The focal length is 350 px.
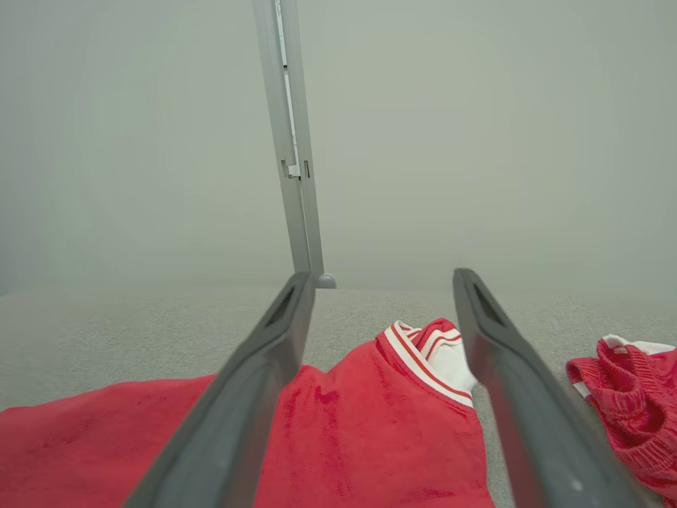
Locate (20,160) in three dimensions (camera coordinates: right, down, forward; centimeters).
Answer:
(-77.3, -22.8, 88.4)

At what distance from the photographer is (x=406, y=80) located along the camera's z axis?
0.620m

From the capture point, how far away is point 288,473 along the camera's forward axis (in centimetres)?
22.1

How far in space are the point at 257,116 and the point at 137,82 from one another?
26.4 cm

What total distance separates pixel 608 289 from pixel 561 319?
42.1 cm

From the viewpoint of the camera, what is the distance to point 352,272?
2.627ft

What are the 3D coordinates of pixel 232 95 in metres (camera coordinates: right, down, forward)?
(-0.210, -0.315, 0.706)

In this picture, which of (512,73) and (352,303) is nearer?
(352,303)

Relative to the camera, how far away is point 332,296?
1.562 feet

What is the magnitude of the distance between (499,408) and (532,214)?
0.690m

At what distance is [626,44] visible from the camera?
1.690 feet

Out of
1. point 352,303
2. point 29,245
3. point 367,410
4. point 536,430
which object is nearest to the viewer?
point 536,430

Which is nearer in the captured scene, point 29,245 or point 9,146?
point 9,146

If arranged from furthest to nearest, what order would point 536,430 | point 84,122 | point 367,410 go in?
point 84,122
point 367,410
point 536,430

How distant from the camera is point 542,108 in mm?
582

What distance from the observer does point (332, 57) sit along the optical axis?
636mm

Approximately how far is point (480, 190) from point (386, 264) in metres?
0.252

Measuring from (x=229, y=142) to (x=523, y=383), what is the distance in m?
0.774

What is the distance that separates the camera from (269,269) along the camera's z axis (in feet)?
2.776

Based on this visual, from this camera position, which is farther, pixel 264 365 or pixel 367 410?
pixel 367 410

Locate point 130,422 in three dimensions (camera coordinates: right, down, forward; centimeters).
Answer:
(-14.1, 11.5, 24.6)

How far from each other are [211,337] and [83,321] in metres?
0.192

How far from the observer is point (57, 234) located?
0.951m
